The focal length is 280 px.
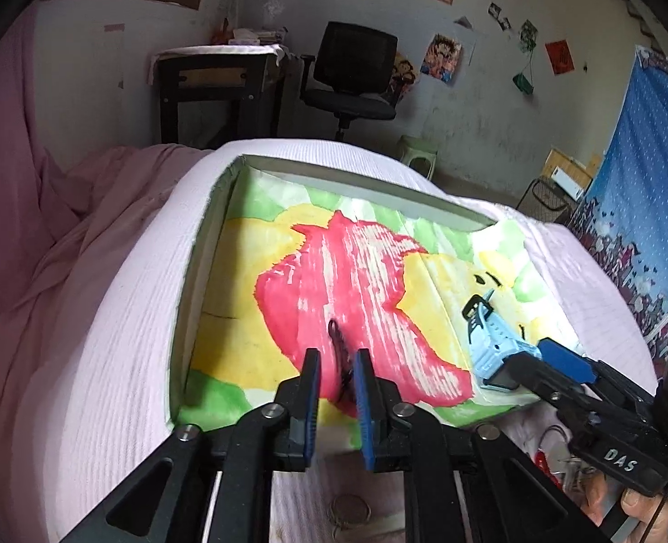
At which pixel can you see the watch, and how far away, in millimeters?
(491, 346), 159 millimeters

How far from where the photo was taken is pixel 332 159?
1.264 feet

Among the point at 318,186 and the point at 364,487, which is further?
the point at 318,186

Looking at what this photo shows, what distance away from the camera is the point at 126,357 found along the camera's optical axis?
5.17 inches

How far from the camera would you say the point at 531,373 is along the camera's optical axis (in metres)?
0.13

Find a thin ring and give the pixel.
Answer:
(348, 509)

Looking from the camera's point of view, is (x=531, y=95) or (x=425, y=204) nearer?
(x=425, y=204)

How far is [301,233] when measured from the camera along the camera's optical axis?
0.757ft

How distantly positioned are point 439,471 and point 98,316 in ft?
0.76

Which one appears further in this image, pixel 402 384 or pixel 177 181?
pixel 177 181

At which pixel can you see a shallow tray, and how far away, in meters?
(197, 287), 0.145 meters

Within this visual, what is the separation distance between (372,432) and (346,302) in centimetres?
13.0

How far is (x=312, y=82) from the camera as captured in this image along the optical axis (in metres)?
1.52

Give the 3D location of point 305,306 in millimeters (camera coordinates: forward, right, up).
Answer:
(182, -19, -23)

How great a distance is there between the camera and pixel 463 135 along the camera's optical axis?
75.84 inches

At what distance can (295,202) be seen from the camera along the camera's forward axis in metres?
0.26

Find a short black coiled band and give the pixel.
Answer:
[339, 337]

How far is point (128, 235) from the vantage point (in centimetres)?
36.5

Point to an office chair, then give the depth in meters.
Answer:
(355, 74), 1.396 meters

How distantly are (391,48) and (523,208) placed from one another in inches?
49.38

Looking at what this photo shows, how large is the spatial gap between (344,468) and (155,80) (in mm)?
1048

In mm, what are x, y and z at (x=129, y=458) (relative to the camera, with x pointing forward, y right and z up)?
(88, -105, -93)
